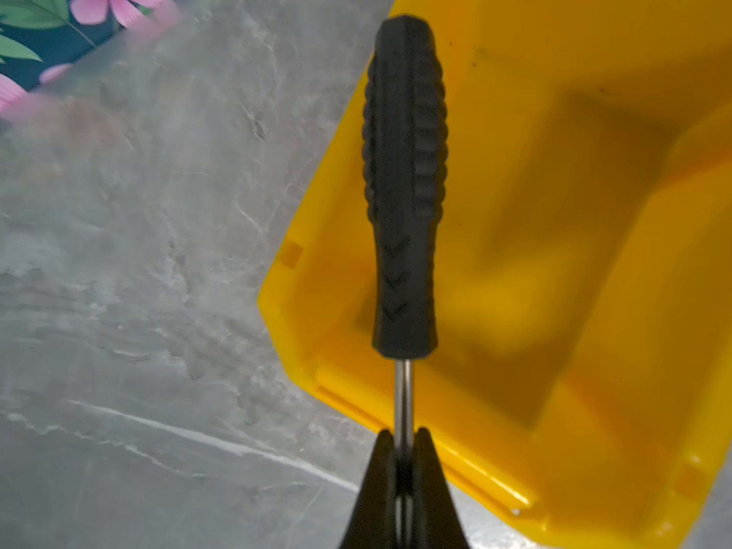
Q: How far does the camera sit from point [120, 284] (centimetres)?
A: 21.7 cm
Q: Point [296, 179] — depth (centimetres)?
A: 18.5 cm
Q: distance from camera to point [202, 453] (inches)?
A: 7.9 in
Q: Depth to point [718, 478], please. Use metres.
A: 0.130 m
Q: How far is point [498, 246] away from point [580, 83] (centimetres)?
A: 7.8 cm
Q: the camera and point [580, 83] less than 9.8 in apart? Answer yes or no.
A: Yes
